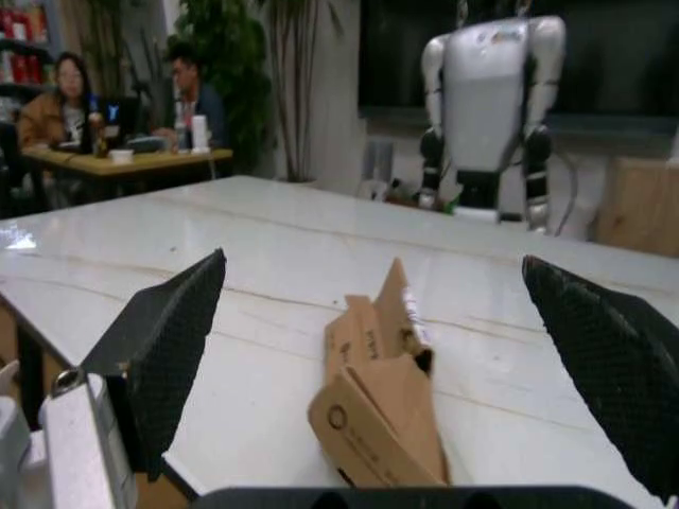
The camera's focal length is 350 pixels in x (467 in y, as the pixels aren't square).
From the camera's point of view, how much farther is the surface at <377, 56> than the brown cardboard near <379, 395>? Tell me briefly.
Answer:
Approximately 2184 millimeters.
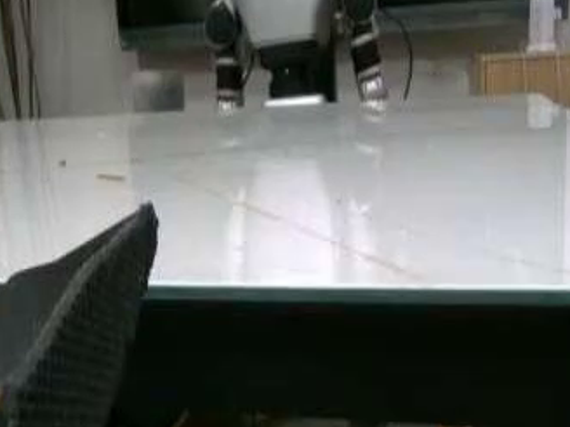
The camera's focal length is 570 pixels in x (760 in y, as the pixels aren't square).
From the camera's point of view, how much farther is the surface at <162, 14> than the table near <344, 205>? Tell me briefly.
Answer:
Approximately 2292 millimeters.
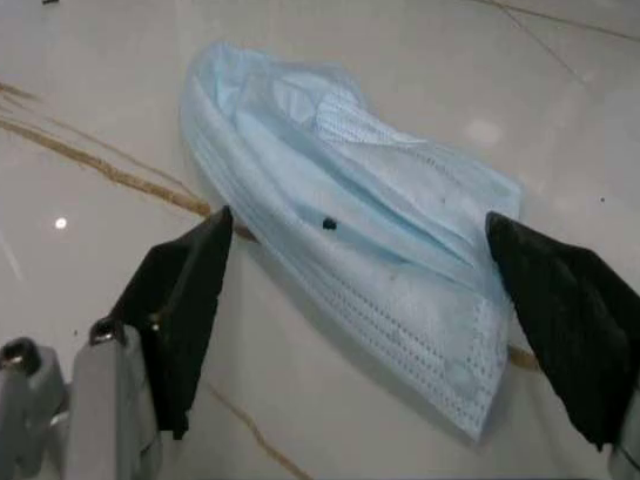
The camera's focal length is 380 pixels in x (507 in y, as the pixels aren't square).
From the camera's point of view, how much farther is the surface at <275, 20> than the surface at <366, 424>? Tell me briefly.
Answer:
Approximately 155 millimeters.
